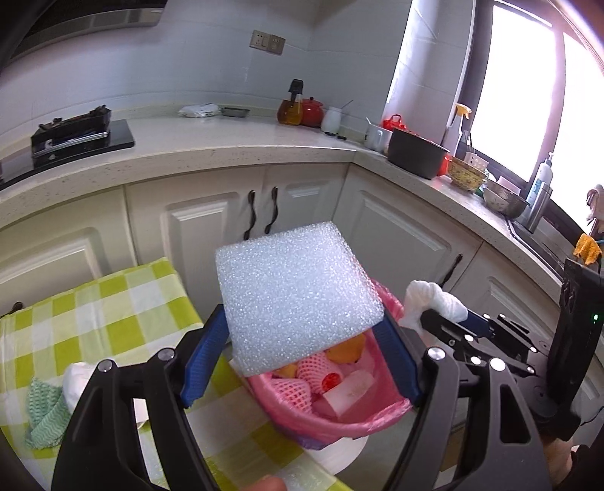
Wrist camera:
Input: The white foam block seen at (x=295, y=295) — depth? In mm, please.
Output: 100
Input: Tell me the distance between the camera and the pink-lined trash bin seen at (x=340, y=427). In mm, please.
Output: 169
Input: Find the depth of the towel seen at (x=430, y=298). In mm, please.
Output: 171
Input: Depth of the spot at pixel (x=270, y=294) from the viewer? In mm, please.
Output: 98
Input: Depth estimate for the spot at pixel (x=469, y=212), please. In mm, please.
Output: 433
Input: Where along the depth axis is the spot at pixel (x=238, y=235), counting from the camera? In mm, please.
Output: 538
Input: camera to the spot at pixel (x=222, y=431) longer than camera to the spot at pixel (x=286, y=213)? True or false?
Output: false
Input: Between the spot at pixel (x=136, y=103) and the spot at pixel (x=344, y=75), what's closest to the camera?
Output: spot at pixel (x=136, y=103)
